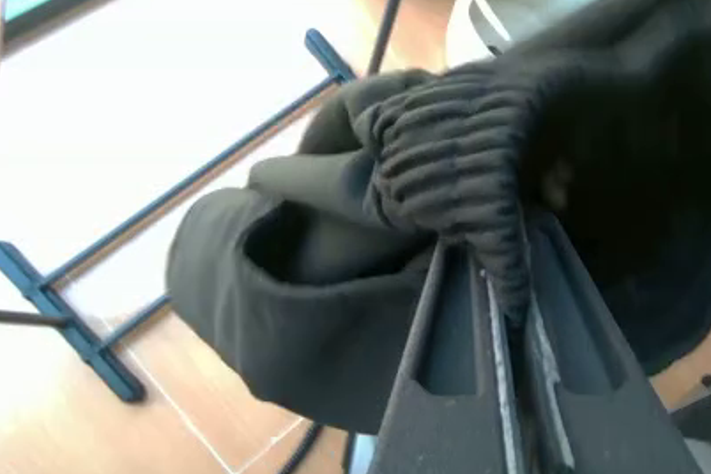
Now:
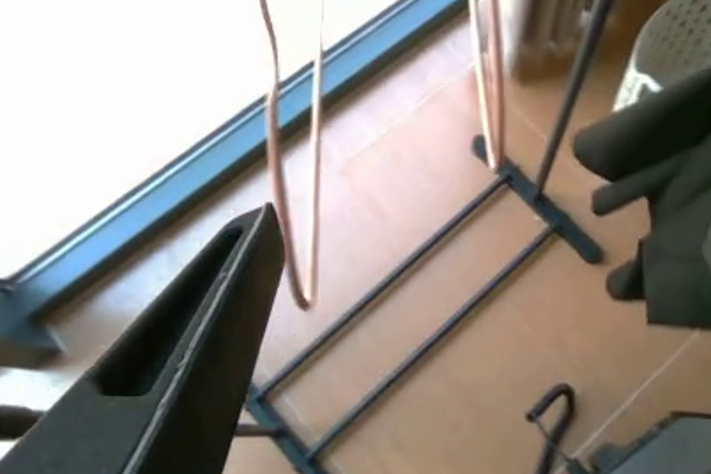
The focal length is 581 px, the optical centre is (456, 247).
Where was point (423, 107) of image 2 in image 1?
out of view
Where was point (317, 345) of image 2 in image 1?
[116, 234]
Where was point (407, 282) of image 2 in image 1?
[222, 174]
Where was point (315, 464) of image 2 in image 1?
[108, 355]
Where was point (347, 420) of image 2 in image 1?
[147, 311]
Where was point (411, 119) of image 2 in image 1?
out of view
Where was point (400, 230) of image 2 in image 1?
[218, 119]
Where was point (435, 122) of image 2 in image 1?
[266, 6]
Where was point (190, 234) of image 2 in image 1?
out of view
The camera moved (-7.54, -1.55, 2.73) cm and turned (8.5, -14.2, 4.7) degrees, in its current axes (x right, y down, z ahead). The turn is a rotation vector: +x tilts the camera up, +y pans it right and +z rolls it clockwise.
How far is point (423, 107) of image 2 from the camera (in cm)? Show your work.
Match in image 1: out of view, so can't triangulate
Depth by eye ≈ 148.2 cm
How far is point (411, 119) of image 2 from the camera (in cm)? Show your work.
Match in image 1: out of view, so can't triangulate
Depth by eye ≈ 147.4 cm
